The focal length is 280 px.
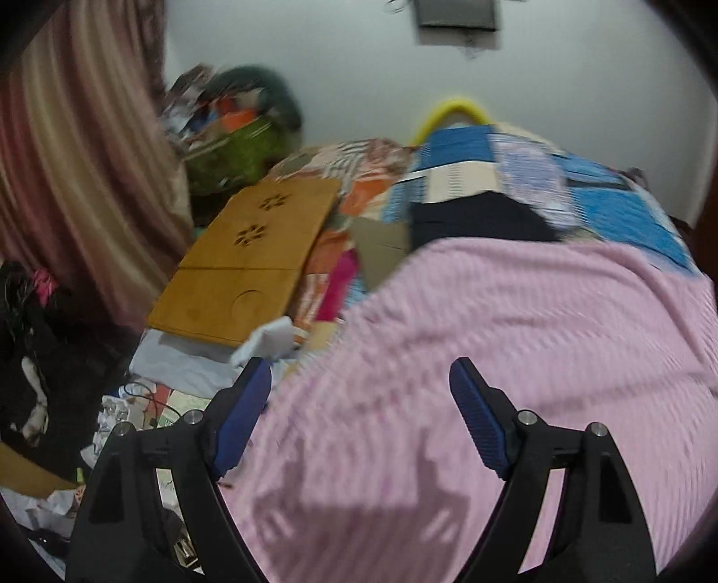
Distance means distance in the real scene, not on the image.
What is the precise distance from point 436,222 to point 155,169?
4.793 feet

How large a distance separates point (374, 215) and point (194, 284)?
40.5 cm

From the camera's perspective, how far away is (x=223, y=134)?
41.41 inches

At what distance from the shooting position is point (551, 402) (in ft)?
0.574

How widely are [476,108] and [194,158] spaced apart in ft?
4.935

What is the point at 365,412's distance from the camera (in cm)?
20.1

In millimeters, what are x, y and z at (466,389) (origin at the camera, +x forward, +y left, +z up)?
(89, -38, -35)

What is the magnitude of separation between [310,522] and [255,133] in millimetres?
1506

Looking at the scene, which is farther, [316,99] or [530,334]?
[316,99]

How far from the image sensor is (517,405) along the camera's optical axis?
183 millimetres

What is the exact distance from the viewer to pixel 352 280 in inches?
15.24

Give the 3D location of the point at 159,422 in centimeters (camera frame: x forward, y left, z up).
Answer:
(38.7, 39.1, -25.9)

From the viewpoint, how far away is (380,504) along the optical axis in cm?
14.4

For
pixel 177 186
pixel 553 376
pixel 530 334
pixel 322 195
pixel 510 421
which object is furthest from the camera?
pixel 177 186

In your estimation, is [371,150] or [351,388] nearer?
[351,388]

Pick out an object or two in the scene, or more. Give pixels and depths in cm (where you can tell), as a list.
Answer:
- wooden lap desk (251, 260): 51.1 cm
- striped curtain (76, 180)
- pink-and-white striped pants (516, 341): 22.6 cm

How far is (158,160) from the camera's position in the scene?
1050 millimetres

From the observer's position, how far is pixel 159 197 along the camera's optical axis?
1099 mm
